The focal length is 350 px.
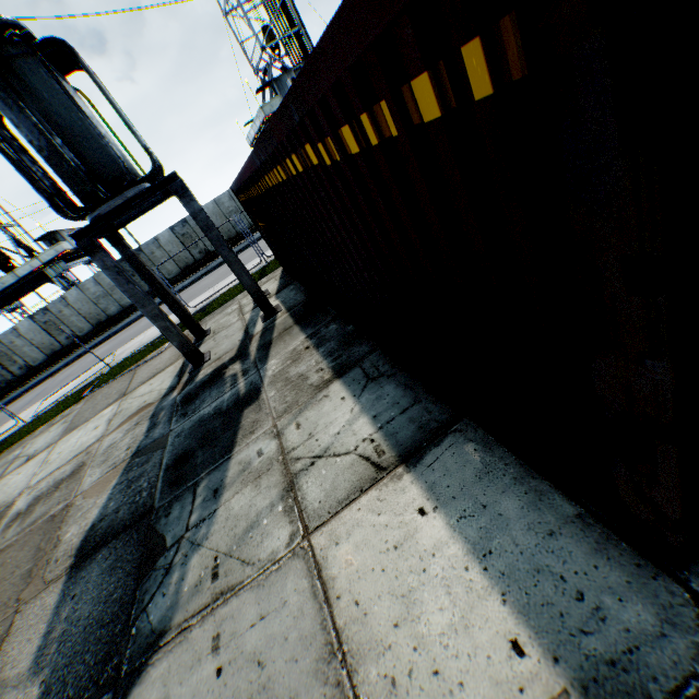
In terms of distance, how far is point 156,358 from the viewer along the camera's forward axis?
11383 millimetres

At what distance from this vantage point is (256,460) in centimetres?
450

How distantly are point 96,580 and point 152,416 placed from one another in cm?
378

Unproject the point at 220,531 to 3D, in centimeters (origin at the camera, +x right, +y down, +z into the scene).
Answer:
(-142, 199, 383)

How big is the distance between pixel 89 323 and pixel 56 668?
27045 millimetres

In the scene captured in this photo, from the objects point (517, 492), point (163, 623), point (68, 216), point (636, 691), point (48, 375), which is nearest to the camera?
point (636, 691)

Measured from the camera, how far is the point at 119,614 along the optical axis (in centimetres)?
362

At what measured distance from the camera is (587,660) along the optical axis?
179 cm

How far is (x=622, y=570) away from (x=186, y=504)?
4.51 meters

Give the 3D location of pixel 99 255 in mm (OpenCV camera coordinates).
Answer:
(-5149, -1949, 7211)

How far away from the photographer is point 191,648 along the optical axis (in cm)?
293

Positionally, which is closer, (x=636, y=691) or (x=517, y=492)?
(x=636, y=691)

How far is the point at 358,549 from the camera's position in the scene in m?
2.87

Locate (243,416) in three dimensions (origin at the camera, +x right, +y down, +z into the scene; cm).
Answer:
(-169, 107, 555)

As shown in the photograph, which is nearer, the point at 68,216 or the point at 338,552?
the point at 338,552

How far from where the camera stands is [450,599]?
7.51ft

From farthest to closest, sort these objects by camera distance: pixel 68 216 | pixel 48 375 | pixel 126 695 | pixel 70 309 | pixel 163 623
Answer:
pixel 70 309 → pixel 48 375 → pixel 68 216 → pixel 163 623 → pixel 126 695

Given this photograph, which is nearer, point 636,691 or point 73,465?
point 636,691

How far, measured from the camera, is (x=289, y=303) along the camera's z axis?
893 centimetres

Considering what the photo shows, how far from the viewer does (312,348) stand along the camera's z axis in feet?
20.3

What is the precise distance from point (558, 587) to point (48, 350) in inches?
1255

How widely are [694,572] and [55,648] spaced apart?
5.63 metres

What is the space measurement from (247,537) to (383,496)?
154cm
